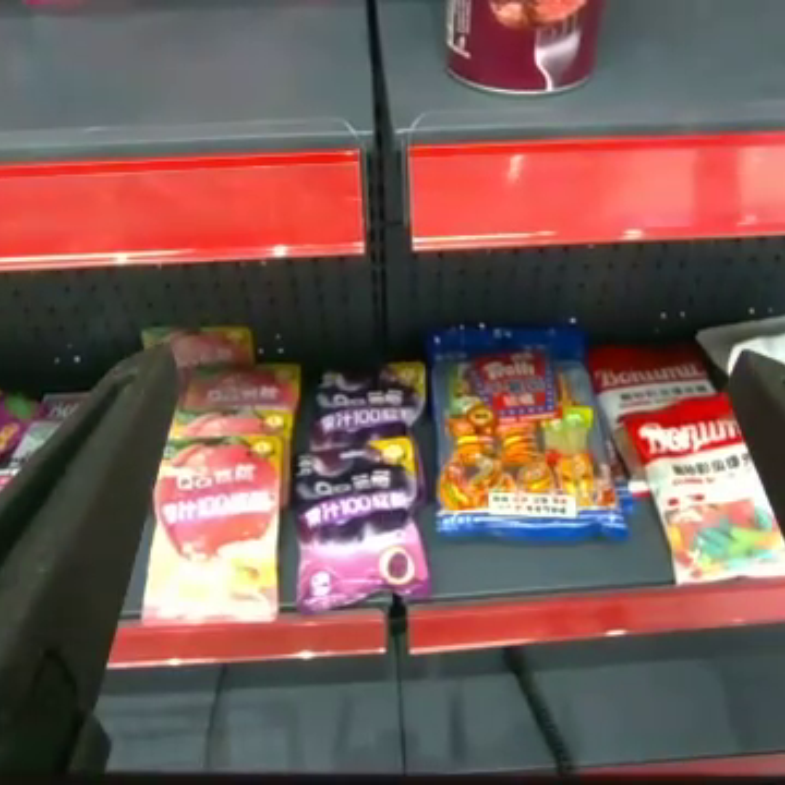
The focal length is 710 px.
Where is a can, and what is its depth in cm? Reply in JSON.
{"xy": [524, 42], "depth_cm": 28.0}
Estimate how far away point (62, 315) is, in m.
0.707
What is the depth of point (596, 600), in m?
0.591
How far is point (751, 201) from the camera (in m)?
0.281
